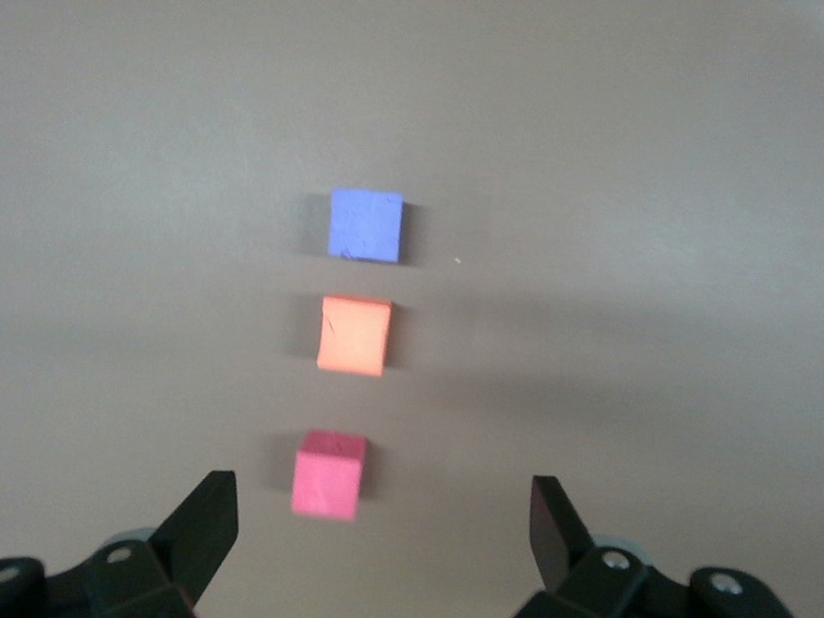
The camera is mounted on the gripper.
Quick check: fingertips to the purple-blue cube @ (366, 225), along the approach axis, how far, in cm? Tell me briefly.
Roughly 28.0 centimeters ahead of the tips.
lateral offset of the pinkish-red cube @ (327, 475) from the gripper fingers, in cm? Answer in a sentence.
It's 7.3 centimeters to the left.
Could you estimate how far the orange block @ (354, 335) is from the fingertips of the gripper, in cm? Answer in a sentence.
I estimate 28.6 centimeters.
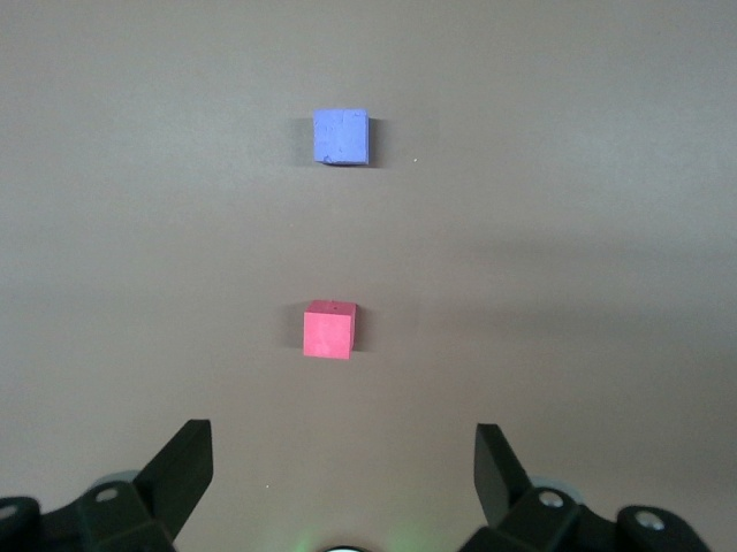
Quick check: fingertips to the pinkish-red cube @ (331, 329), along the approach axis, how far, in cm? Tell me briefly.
Roughly 40.1 centimeters ahead of the tips.
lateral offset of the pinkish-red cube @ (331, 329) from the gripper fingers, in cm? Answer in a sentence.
It's 4.2 centimeters to the left.
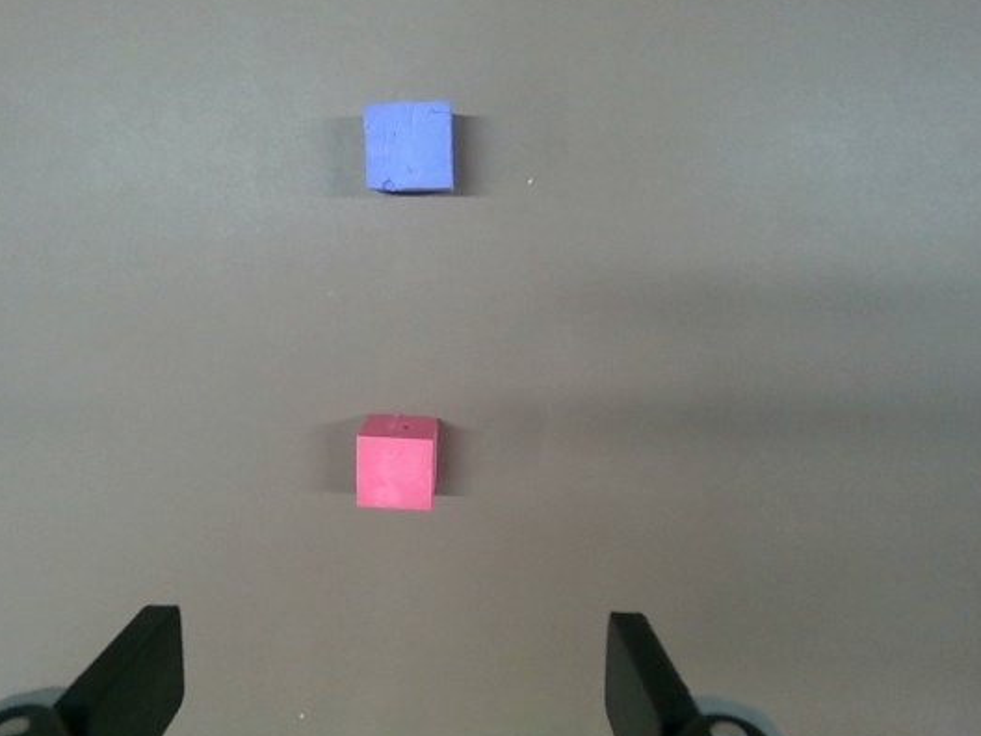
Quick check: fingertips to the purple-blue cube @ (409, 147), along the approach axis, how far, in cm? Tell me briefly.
Roughly 35.8 centimeters ahead of the tips.
